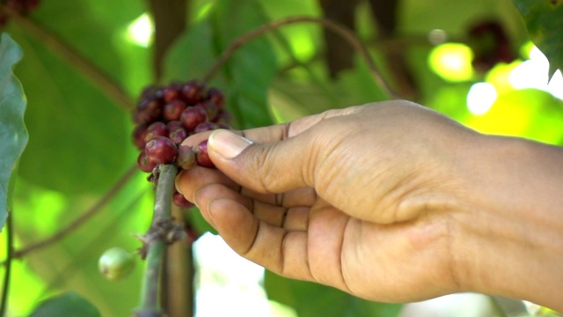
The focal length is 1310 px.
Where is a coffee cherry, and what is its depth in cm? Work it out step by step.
Position in the image: (116, 263)
Opposite edges: (98, 268), (134, 259)
Apparent size = √((134 - 98)² + (268 - 259)²) = 37 px
Physical size ≈ 1.3 cm
Distance from the camera = focal length × physical size / apparent size = 1310 × 1.3 / 37 = 46.0 cm
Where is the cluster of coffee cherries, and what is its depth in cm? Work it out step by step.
Position in the image: (176, 126)
Opposite edges: (149, 180), (201, 83)
Apparent size = √((201 - 149)² + (180 - 83)²) = 110 px
Physical size ≈ 4.6 cm
Distance from the camera = focal length × physical size / apparent size = 1310 × 4.6 / 110 = 54.8 cm
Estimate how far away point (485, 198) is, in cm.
47.4
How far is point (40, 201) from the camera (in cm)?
79.8
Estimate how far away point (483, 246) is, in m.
0.482
